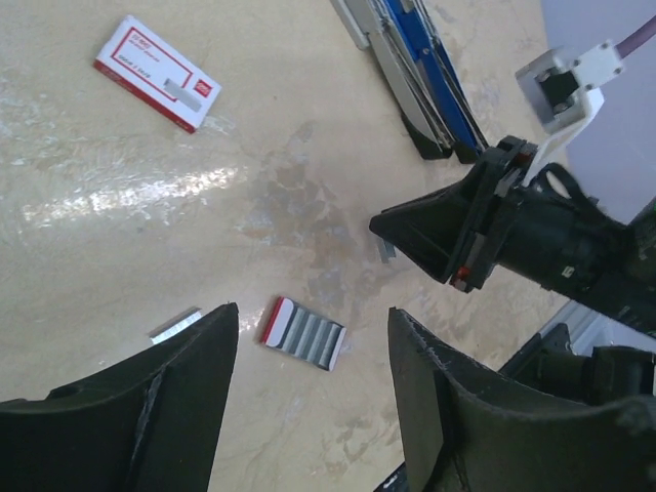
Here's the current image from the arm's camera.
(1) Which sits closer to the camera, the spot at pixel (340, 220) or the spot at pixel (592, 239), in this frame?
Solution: spot at pixel (592, 239)
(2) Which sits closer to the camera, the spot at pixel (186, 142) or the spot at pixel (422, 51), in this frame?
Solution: spot at pixel (186, 142)
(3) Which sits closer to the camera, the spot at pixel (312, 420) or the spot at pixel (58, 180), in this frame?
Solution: spot at pixel (58, 180)
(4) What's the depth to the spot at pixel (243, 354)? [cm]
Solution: 29.4
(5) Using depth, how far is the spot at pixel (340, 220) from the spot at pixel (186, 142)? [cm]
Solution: 14.5
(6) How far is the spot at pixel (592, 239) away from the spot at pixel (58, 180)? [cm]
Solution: 31.3
